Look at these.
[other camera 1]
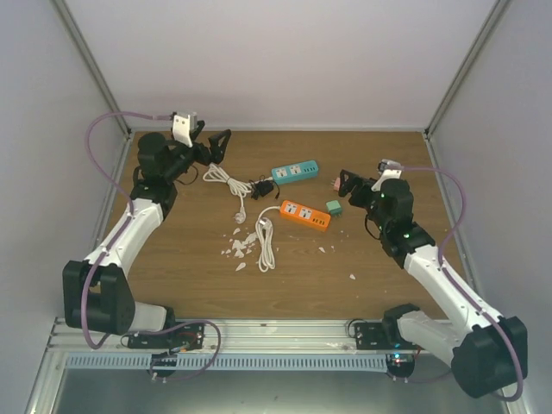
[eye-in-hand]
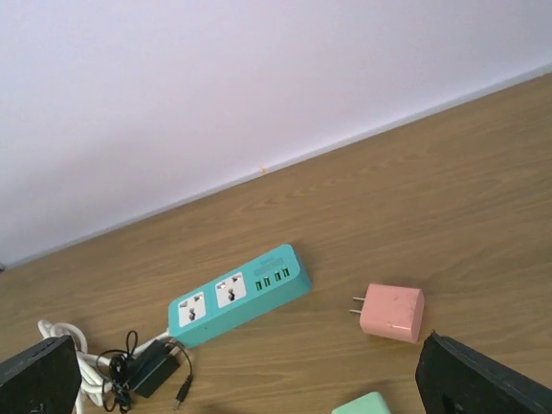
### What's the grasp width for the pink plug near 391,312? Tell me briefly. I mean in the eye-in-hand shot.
For the pink plug near 391,312, the width is 4.7 cm.

